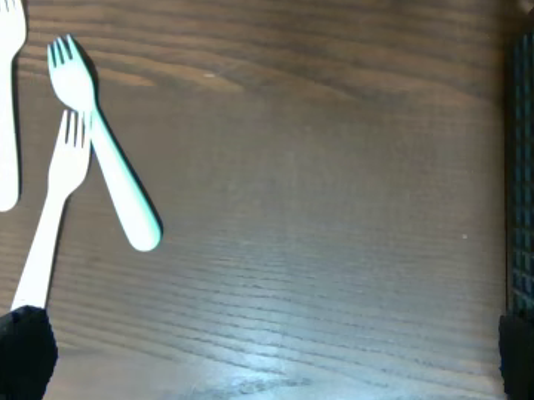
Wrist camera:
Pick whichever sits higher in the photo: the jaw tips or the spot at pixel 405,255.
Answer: the spot at pixel 405,255
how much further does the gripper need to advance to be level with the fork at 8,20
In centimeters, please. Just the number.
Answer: 28.0
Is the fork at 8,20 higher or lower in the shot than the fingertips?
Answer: higher
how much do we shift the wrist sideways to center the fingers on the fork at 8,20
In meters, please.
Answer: left: 0.187
